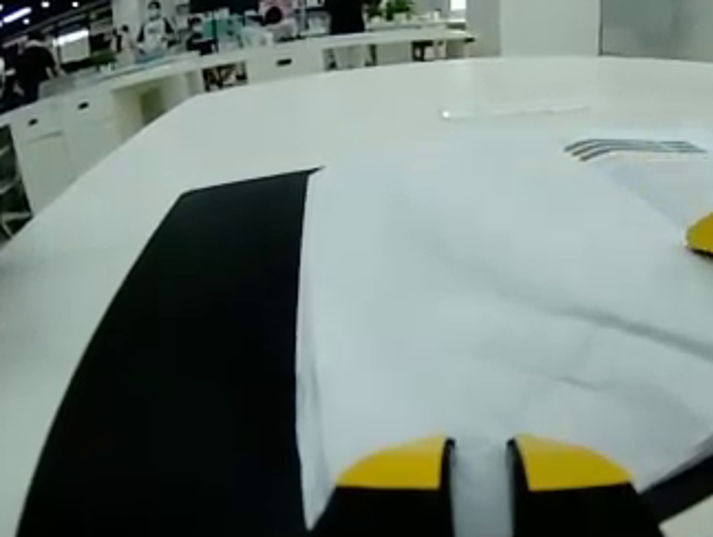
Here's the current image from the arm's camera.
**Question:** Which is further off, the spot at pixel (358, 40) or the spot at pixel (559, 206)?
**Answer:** spot at pixel (358, 40)

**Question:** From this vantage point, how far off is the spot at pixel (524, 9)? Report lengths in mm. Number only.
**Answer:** 2358

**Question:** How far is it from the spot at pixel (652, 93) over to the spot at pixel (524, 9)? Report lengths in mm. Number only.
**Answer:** 2310

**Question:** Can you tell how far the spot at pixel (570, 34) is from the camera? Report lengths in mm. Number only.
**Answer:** 2457

